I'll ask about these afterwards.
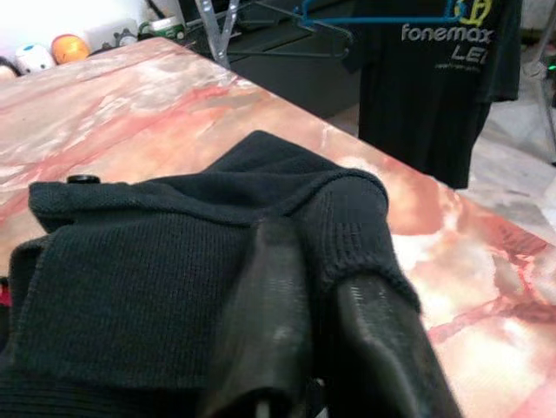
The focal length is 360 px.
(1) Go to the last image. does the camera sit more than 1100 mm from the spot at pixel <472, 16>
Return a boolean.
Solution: false
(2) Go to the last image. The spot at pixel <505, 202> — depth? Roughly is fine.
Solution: 1174 mm
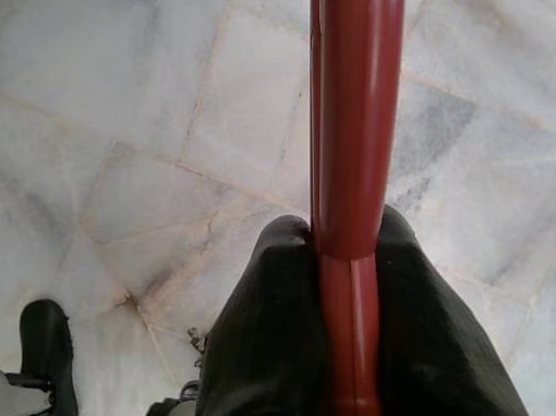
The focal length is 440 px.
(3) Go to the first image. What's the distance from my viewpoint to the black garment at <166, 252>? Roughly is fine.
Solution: 89 mm
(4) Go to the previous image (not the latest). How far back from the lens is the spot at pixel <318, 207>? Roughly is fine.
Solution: 94 mm
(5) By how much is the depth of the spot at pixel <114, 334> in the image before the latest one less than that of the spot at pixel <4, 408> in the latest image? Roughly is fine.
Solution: 378 mm
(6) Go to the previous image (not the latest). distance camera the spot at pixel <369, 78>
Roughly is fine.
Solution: 1010 mm
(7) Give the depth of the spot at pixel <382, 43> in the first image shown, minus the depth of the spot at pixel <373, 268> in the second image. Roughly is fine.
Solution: 849 mm
